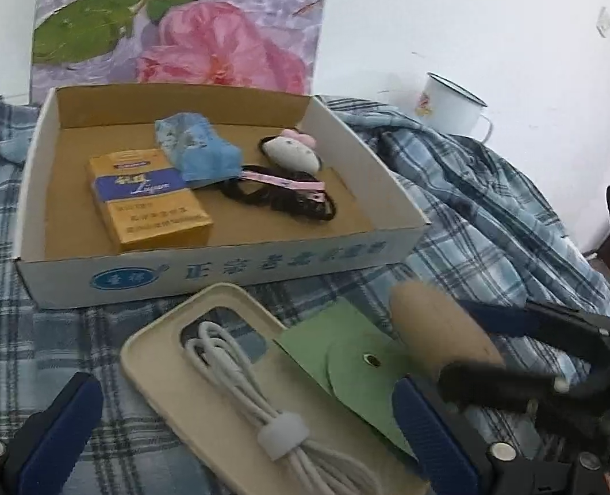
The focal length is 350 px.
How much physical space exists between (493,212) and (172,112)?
1.084 feet

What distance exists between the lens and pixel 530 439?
0.171 meters

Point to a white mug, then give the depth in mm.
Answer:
(456, 111), 460 mm

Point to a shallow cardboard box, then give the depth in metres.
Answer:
[226, 271], 0.168 metres

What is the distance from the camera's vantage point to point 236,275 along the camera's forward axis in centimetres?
17.5

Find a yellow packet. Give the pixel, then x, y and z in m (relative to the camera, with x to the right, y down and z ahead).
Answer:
[148, 200], at (-0.086, -0.028, 0.181)

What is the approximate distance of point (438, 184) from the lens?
0.346 meters

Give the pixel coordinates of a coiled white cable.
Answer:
(295, 438)

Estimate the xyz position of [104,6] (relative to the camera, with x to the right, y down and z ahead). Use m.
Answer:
(-0.174, -0.235, 0.235)

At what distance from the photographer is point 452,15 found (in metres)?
0.482

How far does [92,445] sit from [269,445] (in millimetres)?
71

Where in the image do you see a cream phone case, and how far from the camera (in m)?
[249, 415], 0.135 m

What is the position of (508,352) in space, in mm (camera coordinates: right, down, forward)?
(153, 72, 220)

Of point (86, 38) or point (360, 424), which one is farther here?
point (86, 38)

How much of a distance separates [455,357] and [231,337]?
4.09 inches

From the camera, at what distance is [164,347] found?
14.5cm

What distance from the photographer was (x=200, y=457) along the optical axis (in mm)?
116

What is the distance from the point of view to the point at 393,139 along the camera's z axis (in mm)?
349

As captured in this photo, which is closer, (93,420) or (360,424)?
(93,420)

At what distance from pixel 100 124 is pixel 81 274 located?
179mm

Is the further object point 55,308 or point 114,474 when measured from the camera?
point 55,308

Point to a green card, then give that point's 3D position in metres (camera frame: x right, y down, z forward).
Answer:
(341, 363), at (0.017, 0.052, 0.154)

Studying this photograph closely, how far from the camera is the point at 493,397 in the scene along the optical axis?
0.109 metres
